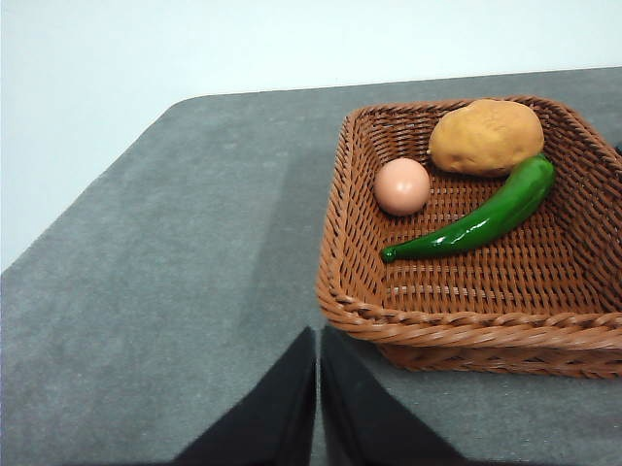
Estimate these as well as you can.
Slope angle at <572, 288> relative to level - 2 deg
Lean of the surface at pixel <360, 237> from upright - 23 deg
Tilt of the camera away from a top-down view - 56 deg
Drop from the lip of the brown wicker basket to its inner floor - 2 inches
